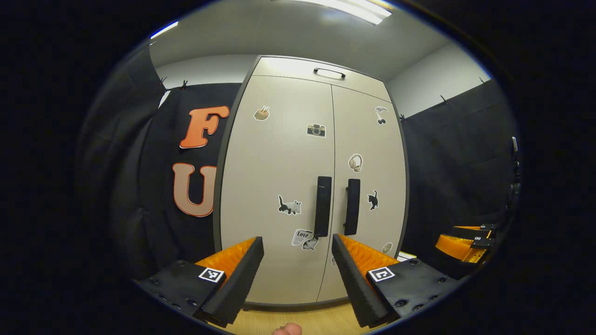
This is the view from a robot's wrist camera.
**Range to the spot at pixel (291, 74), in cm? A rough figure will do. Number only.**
43

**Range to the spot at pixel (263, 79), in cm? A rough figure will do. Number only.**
40

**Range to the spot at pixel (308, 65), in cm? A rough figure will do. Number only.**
45

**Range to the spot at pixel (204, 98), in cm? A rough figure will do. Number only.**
74

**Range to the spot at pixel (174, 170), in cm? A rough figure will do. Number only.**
62

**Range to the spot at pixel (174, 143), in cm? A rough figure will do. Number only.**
64

